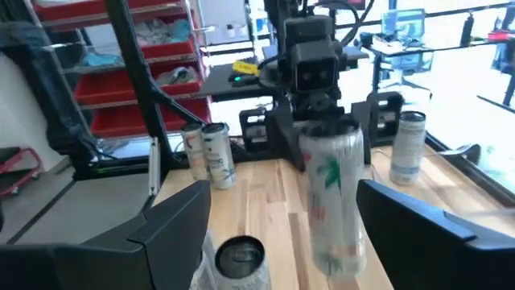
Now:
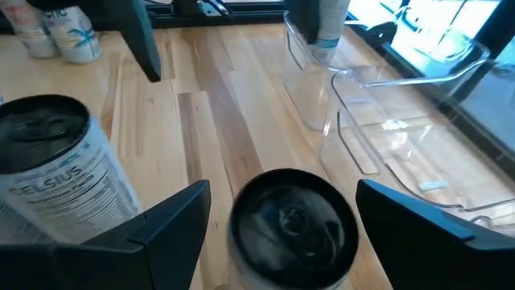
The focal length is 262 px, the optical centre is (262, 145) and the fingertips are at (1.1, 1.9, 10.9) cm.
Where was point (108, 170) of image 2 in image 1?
[268, 280]
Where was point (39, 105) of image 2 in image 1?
[244, 241]
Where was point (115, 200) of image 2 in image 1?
out of view
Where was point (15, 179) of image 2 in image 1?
[236, 282]
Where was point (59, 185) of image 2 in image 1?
[251, 287]
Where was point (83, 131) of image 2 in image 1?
[263, 259]
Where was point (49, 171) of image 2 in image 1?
[249, 280]
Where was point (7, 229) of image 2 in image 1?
out of view
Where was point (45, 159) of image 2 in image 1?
[248, 273]
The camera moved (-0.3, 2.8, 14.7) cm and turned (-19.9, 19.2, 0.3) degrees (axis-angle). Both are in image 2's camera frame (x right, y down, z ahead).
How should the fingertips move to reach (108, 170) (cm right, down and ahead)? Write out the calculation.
Match in image 1: (268, 280)
Lens distortion: small
Without the rotation = (268, 280) rotated by (19.9, -19.2, -0.3) degrees = (181, 182)
Parallax in x = 181 − 108 = 73 px
Pixels from centre = 181 − 262 = -81 px
Depth = (focal length × move right − pixels from centre × move ahead) ÷ parallax = (262 × (-0.3) − (-81) × 14.7) ÷ 73 = (-78.6 − (-1190.7)) ÷ 73 = 1112.1 ÷ 73 = 15.2 cm
Right of the camera = (x − centre x) × depth ÷ focal length = (108 − 262) × 15.2 ÷ 262 = -8.9 cm
Down from the camera = (y − centre y) × depth ÷ focal length = (170 − 145) × 15.2 ÷ 262 = 1.5 cm
From the fingertips = (right, down, depth) − fingertips = (-8.9, 1.5, 15.2) − (1.1, 1.9, 10.9) = (-10.0, -0.4, 4.3) cm
Between the fingers? no
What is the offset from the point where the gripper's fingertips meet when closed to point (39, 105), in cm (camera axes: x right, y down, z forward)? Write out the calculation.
Match in image 1: (244, 241)
Lens distortion: small
Without the rotation = (244, 241) rotated by (19.9, -19.2, -0.3) degrees = (154, 149)
Parallax in x = 154 − 39 = 115 px
Pixels from centre = 154 − 262 = -108 px
Depth = (focal length × move right − pixels from centre × move ahead) ÷ parallax = (262 × (-0.3) − (-108) × 14.7) ÷ 115 = (-78.6 − (-1587.6)) ÷ 115 = 1509 ÷ 115 = 13.1 cm
Right of the camera ≈ -11.3 cm
Down from the camera ≈ -2.0 cm
From the fingertips = (right, down, depth) − fingertips = (-11.3, -2.0, 13.1) − (1.1, 1.9, 10.9) = (-12.4, -3.9, 2.2) cm
Between the fingers? no
